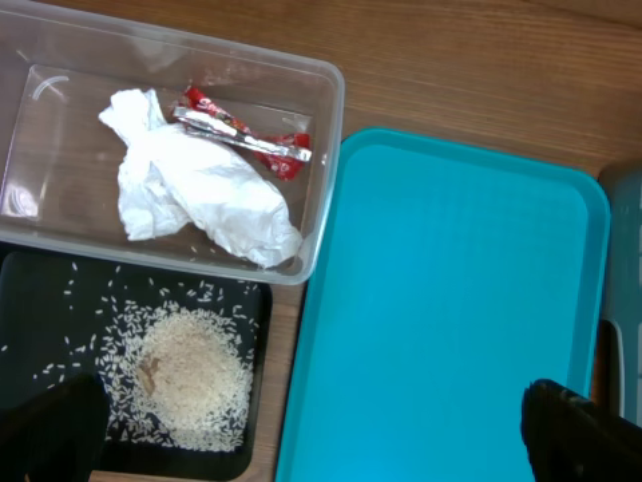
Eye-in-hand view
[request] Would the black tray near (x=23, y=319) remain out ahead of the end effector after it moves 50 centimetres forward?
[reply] Nope.
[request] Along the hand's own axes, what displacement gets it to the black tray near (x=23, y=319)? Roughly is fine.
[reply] Using the gripper's own axes, the move from the fingertips to the black tray near (x=23, y=319) is 28 centimetres to the left, 17 centimetres down and 26 centimetres forward.
